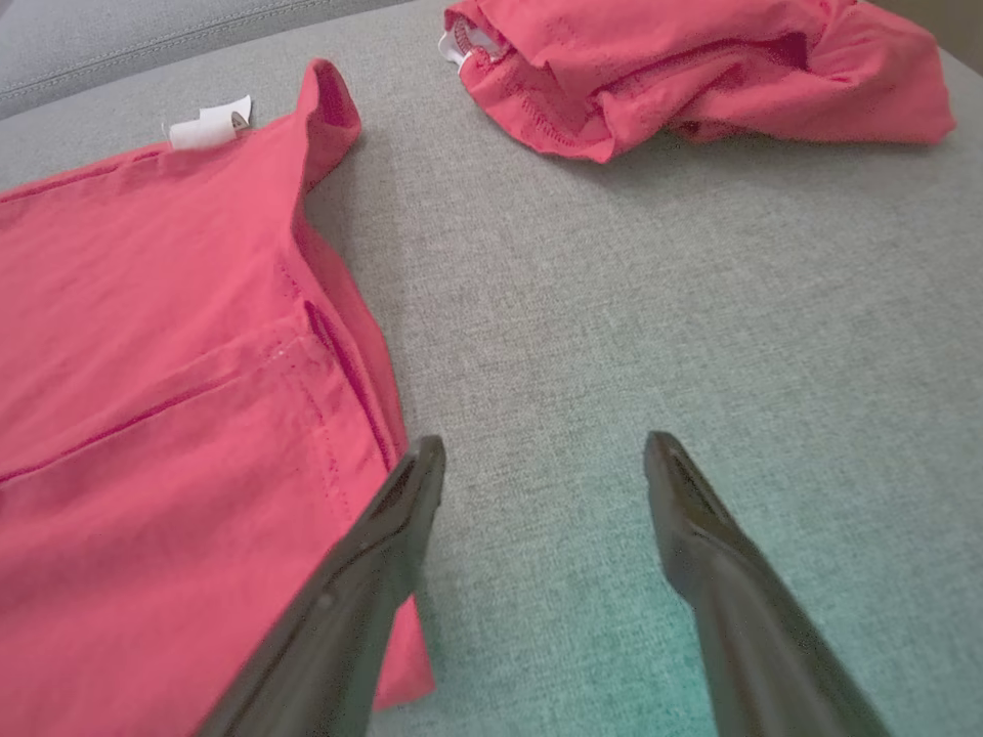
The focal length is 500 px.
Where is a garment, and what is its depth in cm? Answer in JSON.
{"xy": [588, 75], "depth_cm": 17.0}
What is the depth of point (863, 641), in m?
0.117
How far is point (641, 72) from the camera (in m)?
0.171
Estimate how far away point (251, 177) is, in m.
0.195
